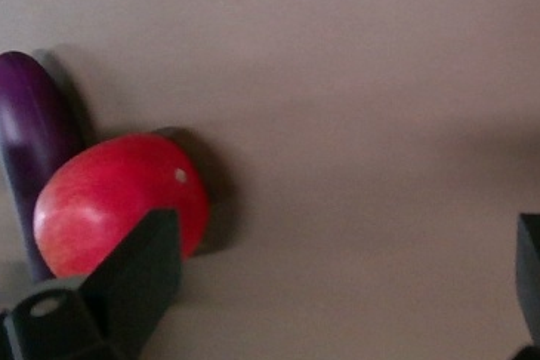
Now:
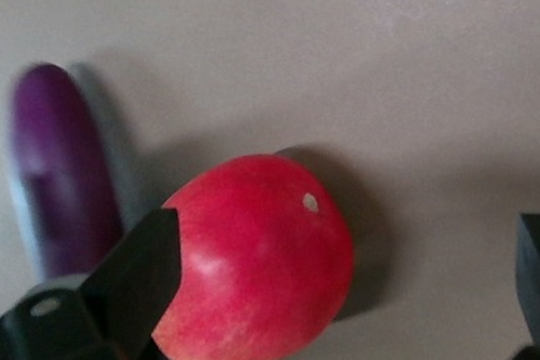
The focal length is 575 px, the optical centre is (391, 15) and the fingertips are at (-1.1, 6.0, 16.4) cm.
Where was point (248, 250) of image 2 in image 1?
[129, 207]
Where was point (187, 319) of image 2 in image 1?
[79, 252]
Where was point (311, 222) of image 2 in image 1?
[179, 190]
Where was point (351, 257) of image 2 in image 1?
[207, 214]
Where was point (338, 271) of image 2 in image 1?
[194, 224]
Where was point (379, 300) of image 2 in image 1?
[224, 245]
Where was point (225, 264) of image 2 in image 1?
[112, 216]
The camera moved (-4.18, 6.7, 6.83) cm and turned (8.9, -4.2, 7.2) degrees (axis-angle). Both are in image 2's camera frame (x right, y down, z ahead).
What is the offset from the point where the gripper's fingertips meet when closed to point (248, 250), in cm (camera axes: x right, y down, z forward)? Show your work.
In image 1: (129, 207)
Lens distortion: small
With the camera's turn undone = (129, 207) rotated by (-8.9, 4.2, -7.2) degrees = (194, 336)
Disparity in y = 336 - 250 = 86 px
Pixels from centre = 336 - 15 = 321 px
Depth = (focal length * move down - pixels from centre * move ahead) / disparity = (575 * 6.7 - 321 * 6.83) / 86 = (3852.5 - 2192.43) / 86 = 1660.07 / 86 = 19.3 cm
Right of the camera ≈ -4.9 cm
Down from the camera ≈ 8.0 cm
Offset = (right, down, depth) - fingertips = (-4.9, 8.0, 19.3) - (-1.1, 6.0, 16.4) = (-3.8, 2.0, 2.9) cm
Would closing now pinch that exact spot? no
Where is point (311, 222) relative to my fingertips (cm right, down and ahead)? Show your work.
In image 1: (179, 190)
Lens distortion: small
With the camera's turn undone = (179, 190) rotated by (-8.9, 4.2, -7.2) degrees = (244, 312)
Disparity in y = 312 - 222 = 90 px
Pixels from centre = 312 - 15 = 297 px
Depth = (focal length * move down - pixels from centre * move ahead) / disparity = (575 * 6.7 - 297 * 6.83) / 90 = (3852.5 - 2028.51) / 90 = 1823.99 / 90 = 20.3 cm
Right of the camera = (x - centre x) * depth / focal length = (311 - 391) * 20.3 / 575 = -2.8 cm
Down from the camera = (y - centre y) * depth / focal length = (222 - 15) * 20.3 / 575 = 7.3 cm
Offset = (right, down, depth) - fingertips = (-2.8, 7.3, 20.3) - (-1.1, 6.0, 16.4) = (-1.7, 1.3, 3.9) cm
Would closing now pinch that exact spot? no
